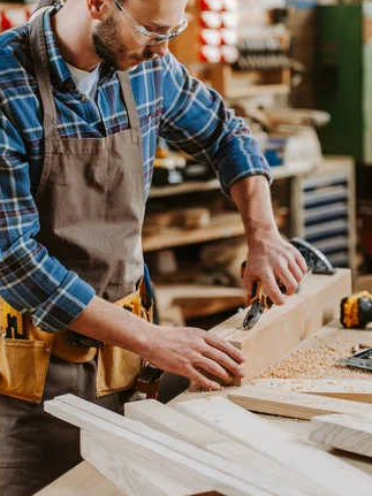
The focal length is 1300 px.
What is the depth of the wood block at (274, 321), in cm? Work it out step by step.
Endpoints: (230, 341), (350, 269)
Physical span ≈ 22.4 cm
Span in pixels = √((350 - 230)² + (341 - 269)²) = 140 px
Depth = focal length · physical span / span in pixels = 1300 · 22.4 / 140 = 208.0 cm
